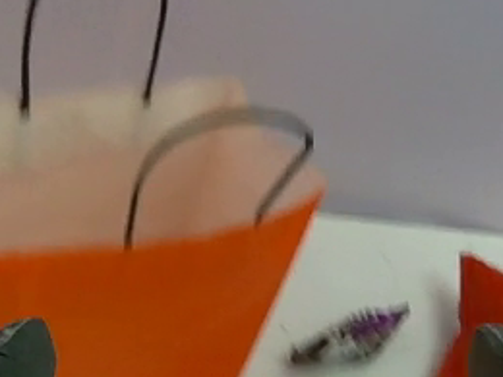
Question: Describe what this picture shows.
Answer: A blurry close view shows an orange bag with a looped handle on the left, a small silver and purple item on a white surface, part of a red-orange object on the right, and dark gripper tips at the lower corners.

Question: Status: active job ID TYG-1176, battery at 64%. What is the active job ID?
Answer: The active job ID is TYG-1176.

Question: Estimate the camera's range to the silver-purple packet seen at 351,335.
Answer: Maybe 0.687 meters.

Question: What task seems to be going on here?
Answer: The gripper may be about to pick up the small item on the white surface, perhaps to put it in the bag.

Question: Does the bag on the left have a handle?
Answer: Yes, it does.

